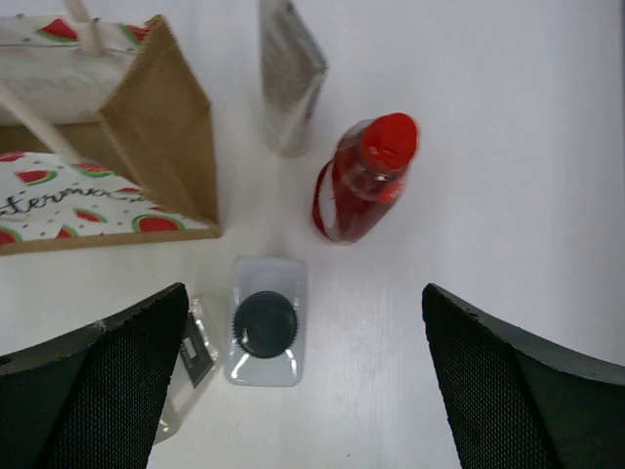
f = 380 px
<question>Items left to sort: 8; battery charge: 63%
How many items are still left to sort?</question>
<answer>8 items</answer>
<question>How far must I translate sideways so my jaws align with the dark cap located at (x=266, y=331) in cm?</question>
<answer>left 2</answer>
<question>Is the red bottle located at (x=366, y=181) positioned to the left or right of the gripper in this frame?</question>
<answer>right</answer>
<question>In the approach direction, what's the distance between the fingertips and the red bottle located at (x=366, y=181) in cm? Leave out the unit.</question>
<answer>9</answer>
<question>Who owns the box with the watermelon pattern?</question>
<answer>I can't tell from the photo.</answer>
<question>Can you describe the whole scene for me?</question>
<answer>A pale surface is seen from above, with two black gripper fingers reaching in from the lower corners. On it are a red bottle, a grey tube-like item, a clear container with a dark round cap, and a clear item with a dark patch partly hidden by the left finger. At the upper left is an open brown box decorated with watermelon slices.</answer>
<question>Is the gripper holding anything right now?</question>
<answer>No, the black fingers are open with nothing gripped between them.</answer>
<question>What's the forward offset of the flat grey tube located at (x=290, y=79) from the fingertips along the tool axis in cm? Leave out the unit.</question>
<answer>16</answer>
